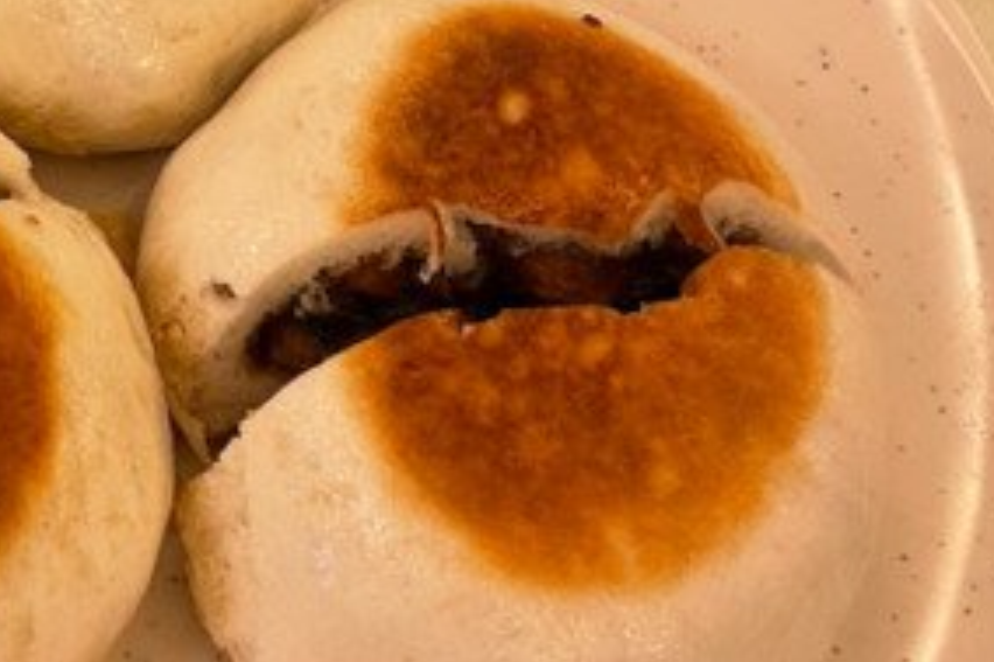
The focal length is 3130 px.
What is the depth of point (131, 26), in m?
0.325
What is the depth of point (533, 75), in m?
0.320
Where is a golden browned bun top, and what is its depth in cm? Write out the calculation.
Location: (586, 376)
Endpoints: (509, 5), (656, 579)
Size in pixels = √((656 − 509)² + (579 − 5)²) = 593 px
Real size ≈ 5.7 cm
Depth = focal length × real size / size in pixels = 3130 × 5.7 / 593 = 30.1 cm
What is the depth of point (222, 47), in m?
0.331
